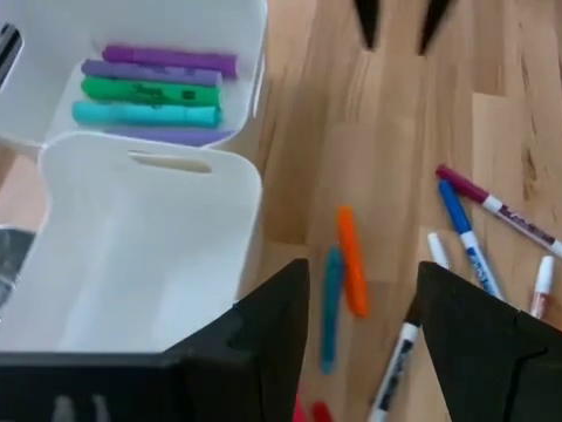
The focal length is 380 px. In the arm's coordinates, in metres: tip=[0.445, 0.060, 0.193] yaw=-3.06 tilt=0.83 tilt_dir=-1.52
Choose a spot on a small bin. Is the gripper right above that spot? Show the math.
Small bin: pixel (20, 115)
Spot straight below the gripper: (344, 358)
Offset right in the picture: about -0.251 m
Offset up in the picture: about 0.169 m
Picture right, in the arm's axes = (cos(yaw), sin(yaw)) = (cos(-3.06), sin(-3.06)) = (-0.997, -0.082)
Picture up, in the arm's axes = (-sin(yaw), cos(yaw)) = (0.082, -0.997)
Move = offset right * picture right + offset up * picture up = -0.251 * (-0.997, -0.082) + 0.169 * (0.082, -0.997) = (0.264, -0.148) m
Target = tip + move = (0.445, 0.060) + (0.264, -0.148) = (0.709, -0.088) m
Length of the move = sqrt(0.264^2 + (-0.148)^2) = 0.303 m
Lined up (within 0.02 m)? 0.303 >= 0.02, so no
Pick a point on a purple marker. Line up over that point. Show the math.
Purple marker: pixel (218, 62)
Spot straight below the gripper: (344, 358)
Offset right in the picture: about -0.111 m
Offset up in the picture: about 0.240 m
Picture right, in the arm's axes = (cos(yaw), sin(yaw)) = (cos(-3.06), sin(-3.06)) = (-0.997, -0.082)
Picture up, in the arm's axes = (-sin(yaw), cos(yaw)) = (0.082, -0.997)
Move = offset right * picture right + offset up * picture up = -0.111 * (-0.997, -0.082) + 0.240 * (0.082, -0.997) = (0.130, -0.230) m
Target = tip + move = (0.445, 0.060) + (0.130, -0.230) = (0.575, -0.170) m
Length of the move = sqrt(0.130^2 + (-0.230)^2) = 0.264 m
Lined up before moving (within 0.02 m)? 0.264 >= 0.02, so no
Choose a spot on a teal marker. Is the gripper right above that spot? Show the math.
Teal marker: pixel (93, 113)
Spot straight below the gripper: (344, 358)
Offset right in the picture: about -0.206 m
Offset up in the picture: about 0.182 m
Picture right, in the arm's axes = (cos(yaw), sin(yaw)) = (cos(-3.06), sin(-3.06)) = (-0.997, -0.082)
Picture up, in the arm's axes = (-sin(yaw), cos(yaw)) = (0.082, -0.997)
Move = offset right * picture right + offset up * picture up = -0.206 * (-0.997, -0.082) + 0.182 * (0.082, -0.997) = (0.220, -0.165) m
Target = tip + move = (0.445, 0.060) + (0.220, -0.165) = (0.665, -0.105) m
Length of the move = sqrt(0.220^2 + (-0.165)^2) = 0.275 m
Lined up (within 0.02 m)? 0.275 >= 0.02, so no
